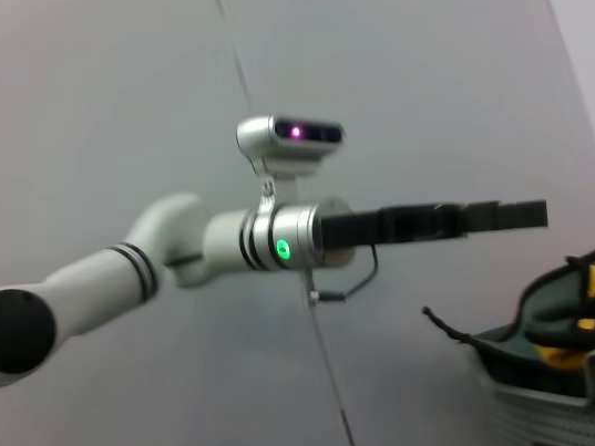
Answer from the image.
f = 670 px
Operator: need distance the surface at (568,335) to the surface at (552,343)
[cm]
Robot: 1.8 centimeters
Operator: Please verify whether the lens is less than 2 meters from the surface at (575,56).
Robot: yes
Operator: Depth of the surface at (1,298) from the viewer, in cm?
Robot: 43.3 centimeters
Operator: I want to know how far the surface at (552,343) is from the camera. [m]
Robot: 0.552 meters
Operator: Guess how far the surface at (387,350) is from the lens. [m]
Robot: 0.761 meters
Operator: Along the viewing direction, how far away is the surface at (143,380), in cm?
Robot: 71.5 centimeters
